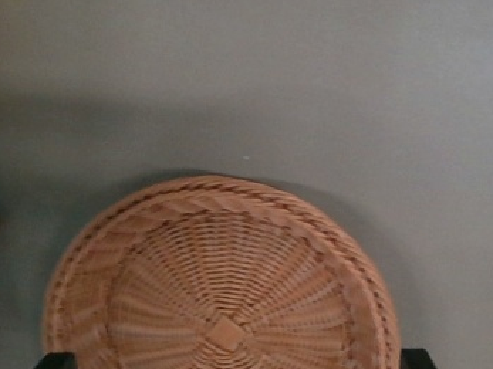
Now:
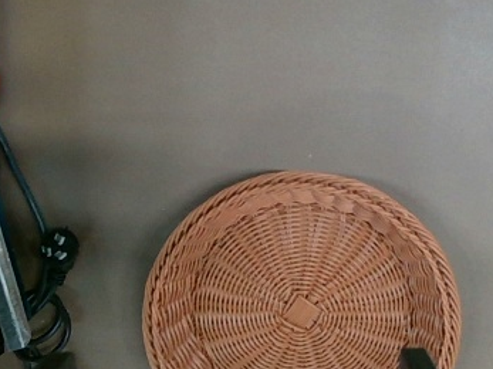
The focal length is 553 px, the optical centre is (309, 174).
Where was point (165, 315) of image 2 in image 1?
[70, 325]
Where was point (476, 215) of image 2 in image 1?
[433, 238]
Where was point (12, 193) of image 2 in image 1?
out of view
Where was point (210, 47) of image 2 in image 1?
[137, 26]
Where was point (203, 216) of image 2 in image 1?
[113, 219]
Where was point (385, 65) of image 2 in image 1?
[336, 60]
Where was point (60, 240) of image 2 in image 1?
out of view
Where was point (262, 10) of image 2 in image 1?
out of view
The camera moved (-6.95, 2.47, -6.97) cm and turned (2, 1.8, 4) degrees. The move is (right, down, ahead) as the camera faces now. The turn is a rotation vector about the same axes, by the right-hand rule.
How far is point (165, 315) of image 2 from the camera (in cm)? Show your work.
In image 1: (70, 325)
Lens distortion: small
Without the rotation = (70, 325) rotated by (-2, -1.8, -4) degrees = (59, 366)
Shift in x = 59 − 165 = -106 px
Pixels from centre = 59 − 309 = -250 px
Depth = (focal length × move right − pixels from centre × move ahead) / shift = (553 × (-6.95) − (-250) × (-6.97)) / (-106) = (-3843.35 − 1742.5) / (-106) = -5585.85 / (-106) = 52.7 cm
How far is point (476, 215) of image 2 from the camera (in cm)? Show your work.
In image 1: (433, 238)
Lens distortion: small
Without the rotation = (433, 238) rotated by (-2, -1.8, -4) degrees = (420, 249)
Shift in x = 420 − 476 = -56 px
Pixels from centre = 420 − 309 = 111 px
Depth = (focal length × move right − pixels from centre × move ahead) / shift = (553 × (-6.95) − 111 × (-6.97)) / (-56) = (-3843.35 − (-773.67)) / (-56) = -3069.68 / (-56) = 54.8 cm
